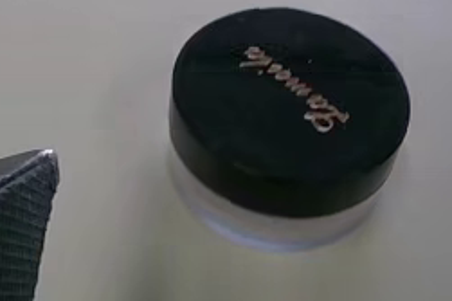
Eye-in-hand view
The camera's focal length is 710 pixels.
gripper aperture needed for the compact at (289, 105)? Use meters. Digits only.
=> 0.048
